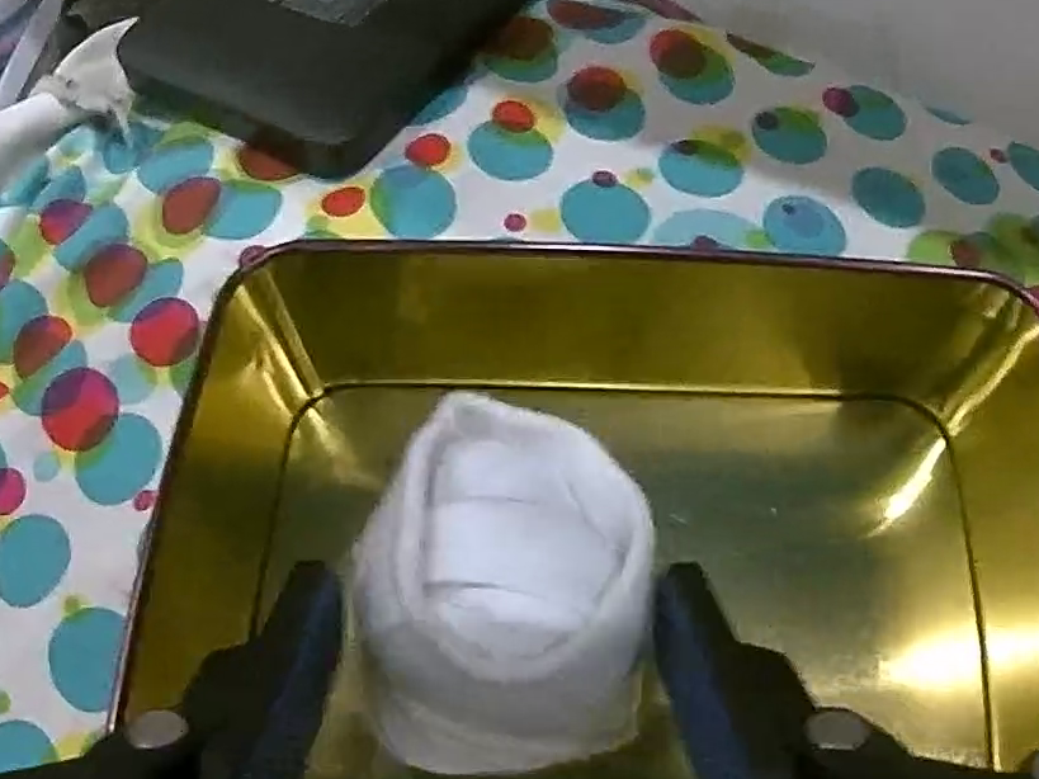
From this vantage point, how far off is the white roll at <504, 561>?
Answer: approximately 0.109 metres
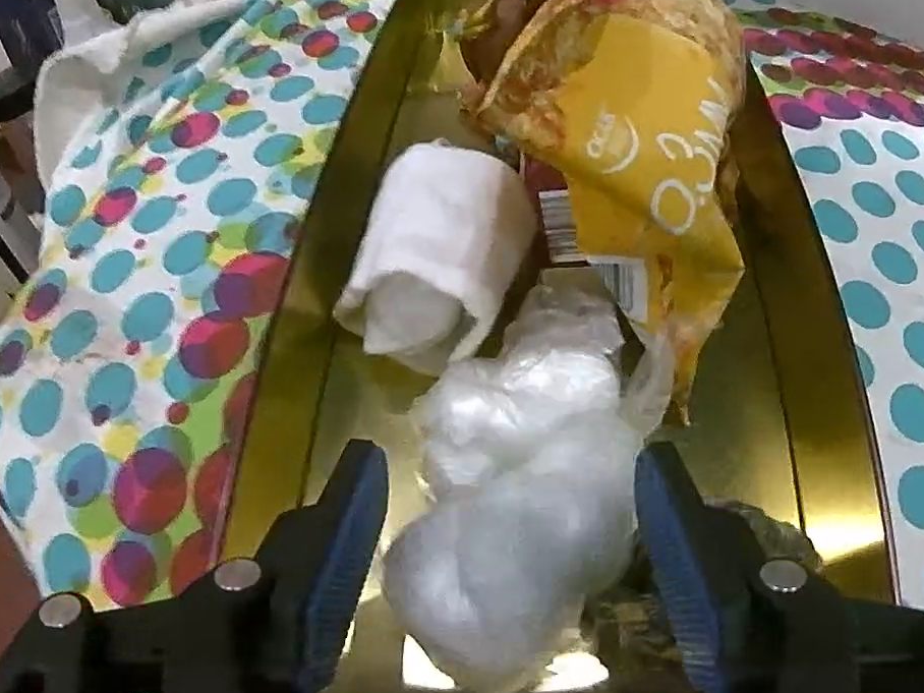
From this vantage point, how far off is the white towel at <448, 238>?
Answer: approximately 0.162 metres
